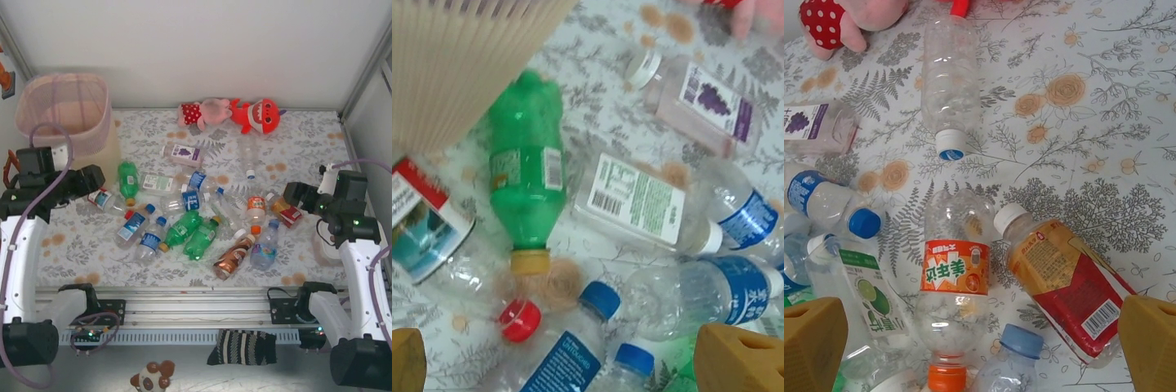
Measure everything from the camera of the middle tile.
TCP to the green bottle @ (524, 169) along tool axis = 21.0 centimetres
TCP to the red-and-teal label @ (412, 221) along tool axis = 15.1 centimetres
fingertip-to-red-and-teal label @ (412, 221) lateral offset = left by 9.0 centimetres
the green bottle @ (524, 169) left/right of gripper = left
